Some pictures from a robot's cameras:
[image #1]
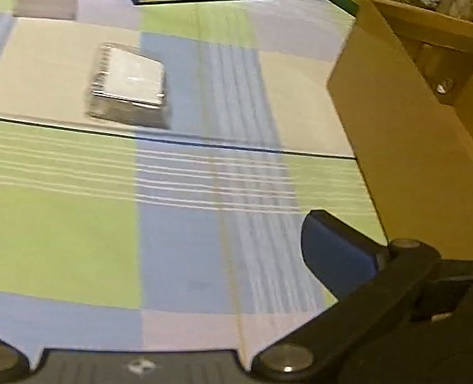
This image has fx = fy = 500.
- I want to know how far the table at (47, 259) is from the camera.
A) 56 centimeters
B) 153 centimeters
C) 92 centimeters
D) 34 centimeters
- D)
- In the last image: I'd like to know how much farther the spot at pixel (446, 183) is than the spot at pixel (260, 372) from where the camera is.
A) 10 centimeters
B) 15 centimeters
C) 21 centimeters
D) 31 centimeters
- D)
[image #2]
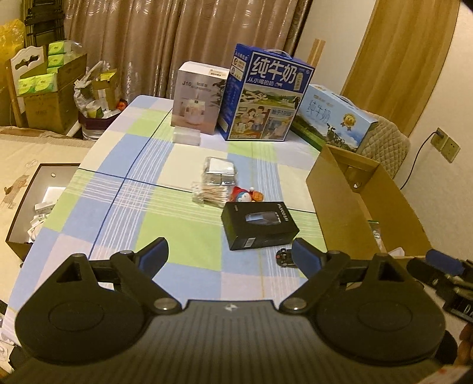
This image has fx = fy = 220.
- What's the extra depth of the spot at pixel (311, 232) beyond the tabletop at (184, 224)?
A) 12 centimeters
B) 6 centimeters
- B)
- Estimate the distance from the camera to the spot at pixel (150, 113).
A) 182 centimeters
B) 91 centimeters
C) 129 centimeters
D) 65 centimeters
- D)
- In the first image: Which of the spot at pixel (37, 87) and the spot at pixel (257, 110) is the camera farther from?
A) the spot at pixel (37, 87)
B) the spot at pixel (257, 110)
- B)
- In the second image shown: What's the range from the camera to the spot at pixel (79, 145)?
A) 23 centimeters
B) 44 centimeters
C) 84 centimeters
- C)
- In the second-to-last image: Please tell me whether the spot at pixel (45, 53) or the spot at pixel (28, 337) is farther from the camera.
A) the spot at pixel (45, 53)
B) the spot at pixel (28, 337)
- A)
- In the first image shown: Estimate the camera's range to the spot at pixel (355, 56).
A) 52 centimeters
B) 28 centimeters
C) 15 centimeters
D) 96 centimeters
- A)
